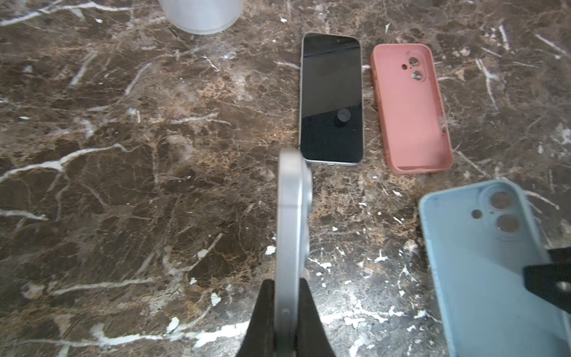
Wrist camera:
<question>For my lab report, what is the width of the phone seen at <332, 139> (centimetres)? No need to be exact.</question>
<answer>~7 centimetres</answer>
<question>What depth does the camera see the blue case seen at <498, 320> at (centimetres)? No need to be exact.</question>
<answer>~17 centimetres</answer>
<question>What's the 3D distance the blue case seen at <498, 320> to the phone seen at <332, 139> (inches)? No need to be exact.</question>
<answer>~8 inches</answer>
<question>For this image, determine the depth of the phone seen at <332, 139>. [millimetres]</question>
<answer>~215 millimetres</answer>
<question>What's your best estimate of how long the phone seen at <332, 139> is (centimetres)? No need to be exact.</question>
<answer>~15 centimetres</answer>
